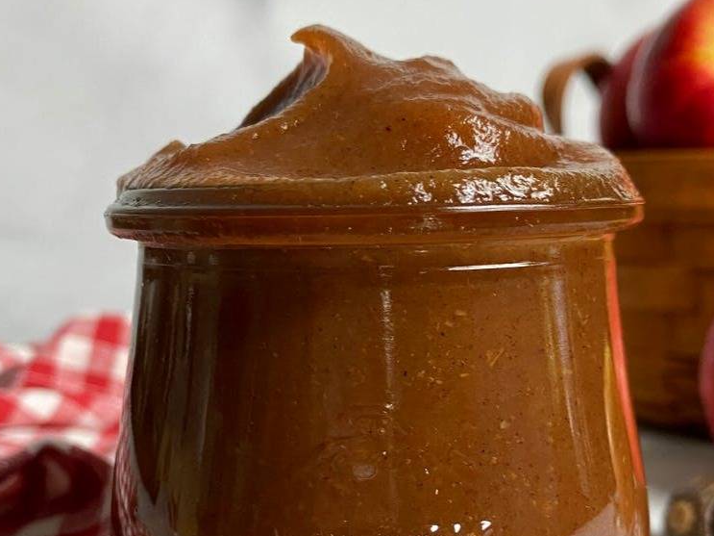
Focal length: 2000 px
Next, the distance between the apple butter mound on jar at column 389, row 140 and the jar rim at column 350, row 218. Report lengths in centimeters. 1.7 centimetres
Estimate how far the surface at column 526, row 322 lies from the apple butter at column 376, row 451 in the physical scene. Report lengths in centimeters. 2.7 centimetres
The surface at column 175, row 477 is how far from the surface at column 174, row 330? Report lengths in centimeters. 2.0 centimetres
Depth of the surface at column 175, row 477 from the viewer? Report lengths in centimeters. 27.5 centimetres
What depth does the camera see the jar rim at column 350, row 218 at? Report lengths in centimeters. 25.7 centimetres
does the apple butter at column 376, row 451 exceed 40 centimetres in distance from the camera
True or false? False
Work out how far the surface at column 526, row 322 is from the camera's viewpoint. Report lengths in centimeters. 26.9 centimetres
